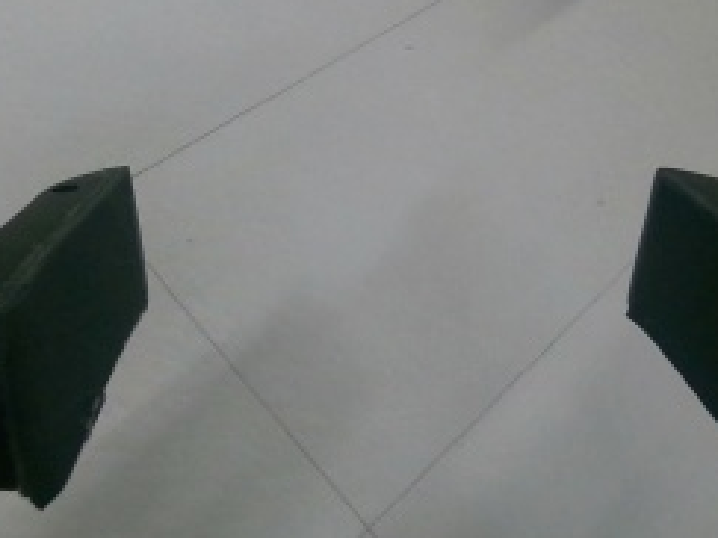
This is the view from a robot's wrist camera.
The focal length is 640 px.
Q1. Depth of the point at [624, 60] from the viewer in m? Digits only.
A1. 0.194

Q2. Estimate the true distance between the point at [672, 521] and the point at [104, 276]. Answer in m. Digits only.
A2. 0.121

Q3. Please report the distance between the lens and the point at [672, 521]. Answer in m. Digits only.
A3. 0.133

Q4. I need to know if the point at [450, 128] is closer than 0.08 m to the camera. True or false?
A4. false

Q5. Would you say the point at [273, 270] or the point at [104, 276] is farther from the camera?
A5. point at [273, 270]

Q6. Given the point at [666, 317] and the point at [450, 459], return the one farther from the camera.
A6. point at [450, 459]

